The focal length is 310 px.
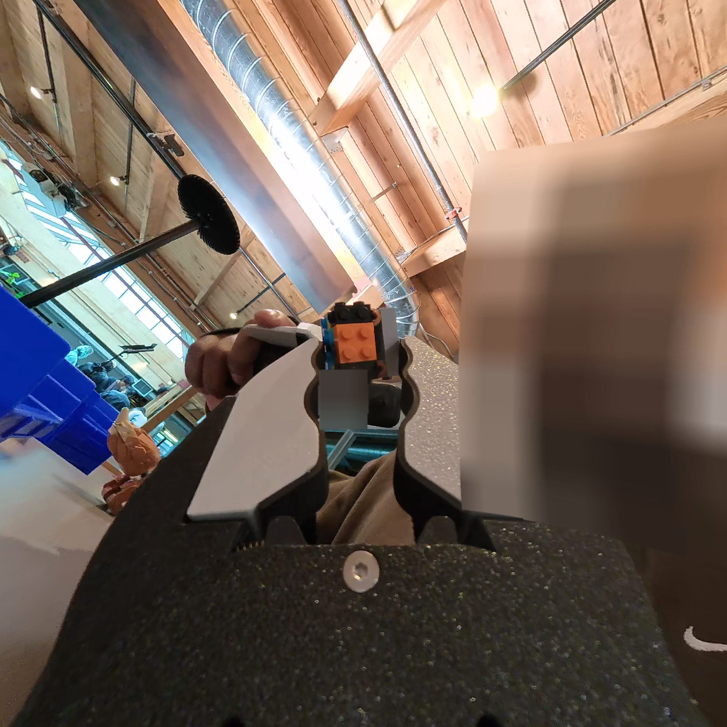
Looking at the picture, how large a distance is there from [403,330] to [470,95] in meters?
1.57

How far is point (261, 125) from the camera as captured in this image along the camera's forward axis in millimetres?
2242

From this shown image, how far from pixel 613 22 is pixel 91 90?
5.36 m

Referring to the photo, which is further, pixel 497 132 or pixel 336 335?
pixel 497 132

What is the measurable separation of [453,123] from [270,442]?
105.54 inches

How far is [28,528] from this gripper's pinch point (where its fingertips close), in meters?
0.29

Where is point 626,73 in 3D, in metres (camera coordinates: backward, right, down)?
(-1.561, 1.346, -1.485)

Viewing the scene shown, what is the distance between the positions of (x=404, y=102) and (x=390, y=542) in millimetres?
2769

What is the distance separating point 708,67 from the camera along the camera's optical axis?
4.694 ft

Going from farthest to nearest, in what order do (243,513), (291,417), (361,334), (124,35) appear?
(124,35), (361,334), (291,417), (243,513)

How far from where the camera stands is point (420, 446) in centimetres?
7.6

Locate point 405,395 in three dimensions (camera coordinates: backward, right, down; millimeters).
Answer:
(-103, 14, 11)

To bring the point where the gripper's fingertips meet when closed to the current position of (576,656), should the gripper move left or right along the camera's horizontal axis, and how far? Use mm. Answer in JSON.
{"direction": "right", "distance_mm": 29}

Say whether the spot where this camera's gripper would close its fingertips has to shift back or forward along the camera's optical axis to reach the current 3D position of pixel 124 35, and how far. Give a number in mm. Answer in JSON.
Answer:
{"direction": "forward", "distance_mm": 1805}

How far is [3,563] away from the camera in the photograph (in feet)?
0.56

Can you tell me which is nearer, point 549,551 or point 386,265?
point 549,551

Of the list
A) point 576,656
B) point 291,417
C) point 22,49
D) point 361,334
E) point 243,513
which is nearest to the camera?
point 576,656

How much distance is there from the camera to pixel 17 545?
0.19m

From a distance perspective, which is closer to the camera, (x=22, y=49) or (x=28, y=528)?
(x=28, y=528)

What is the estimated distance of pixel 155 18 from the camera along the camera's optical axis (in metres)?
2.08

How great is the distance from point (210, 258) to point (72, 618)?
5628 millimetres

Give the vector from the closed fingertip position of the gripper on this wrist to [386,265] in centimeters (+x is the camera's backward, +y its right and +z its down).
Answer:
(-204.7, 16.5, -69.4)

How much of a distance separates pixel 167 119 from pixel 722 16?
9.712ft

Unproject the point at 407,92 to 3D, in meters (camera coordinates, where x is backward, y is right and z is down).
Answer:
(-2.111, 0.308, -1.875)

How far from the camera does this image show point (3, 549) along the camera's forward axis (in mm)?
180

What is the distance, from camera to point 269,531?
5.9cm

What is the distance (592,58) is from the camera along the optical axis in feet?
5.21
